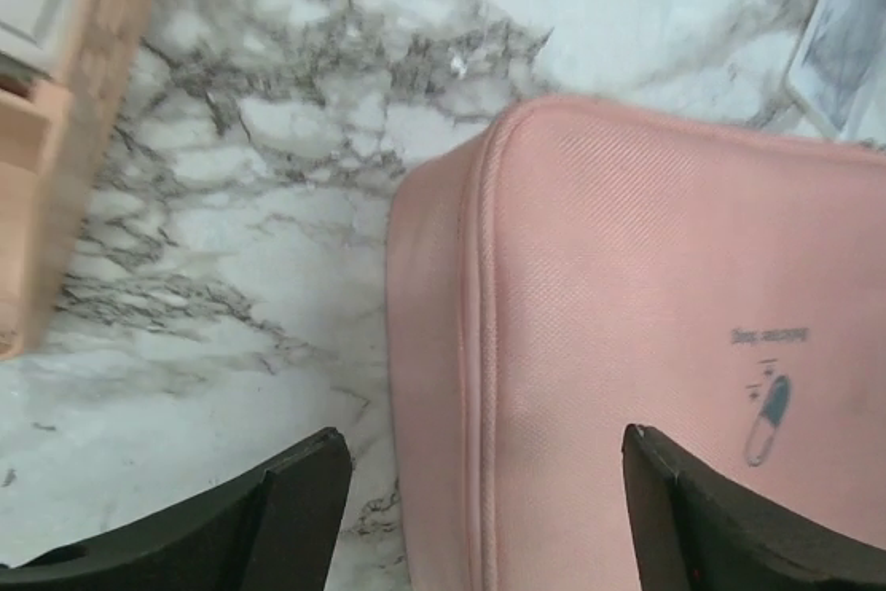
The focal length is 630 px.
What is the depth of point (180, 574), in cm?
7.3
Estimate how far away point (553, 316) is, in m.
0.201
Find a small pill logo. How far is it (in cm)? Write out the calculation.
Location: (775, 402)
Edges: (751, 464), (786, 377)
Apparent span = √((786 − 751)² + (464 − 377)²) = 94 px
Physical span ≈ 3.9 cm
Distance from the camera = focal length × physical span ÷ apparent span = 630 × 3.9 ÷ 94 = 26.1 cm
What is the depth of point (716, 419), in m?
0.238
